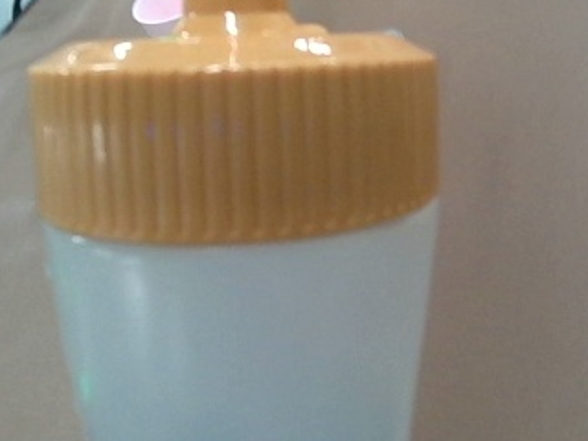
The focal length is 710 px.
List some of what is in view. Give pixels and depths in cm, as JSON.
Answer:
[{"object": "bottle", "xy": [245, 419], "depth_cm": 8.5}]

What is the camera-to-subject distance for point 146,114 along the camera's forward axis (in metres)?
0.076

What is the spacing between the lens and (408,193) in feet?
0.276

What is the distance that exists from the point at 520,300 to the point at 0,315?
1.194 ft

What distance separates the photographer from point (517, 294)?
1.037 ft

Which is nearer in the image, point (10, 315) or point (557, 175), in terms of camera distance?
point (557, 175)

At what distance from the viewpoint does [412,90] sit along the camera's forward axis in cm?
8.2

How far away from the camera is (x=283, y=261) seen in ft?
0.260

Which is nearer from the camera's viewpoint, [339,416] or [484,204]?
[339,416]

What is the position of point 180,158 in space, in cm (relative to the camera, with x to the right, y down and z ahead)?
(-1.2, -0.7, 7.5)

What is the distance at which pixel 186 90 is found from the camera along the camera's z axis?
0.245 ft

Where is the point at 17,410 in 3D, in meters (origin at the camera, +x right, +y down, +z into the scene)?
(-0.163, 0.112, 0.438)

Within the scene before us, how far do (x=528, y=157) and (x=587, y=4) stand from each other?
0.123 m

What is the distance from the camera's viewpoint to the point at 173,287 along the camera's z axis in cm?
8.0

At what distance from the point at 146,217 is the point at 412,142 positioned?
32 mm

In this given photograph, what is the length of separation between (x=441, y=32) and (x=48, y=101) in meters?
0.417

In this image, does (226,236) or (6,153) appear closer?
(226,236)

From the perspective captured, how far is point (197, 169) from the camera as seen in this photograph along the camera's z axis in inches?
2.96
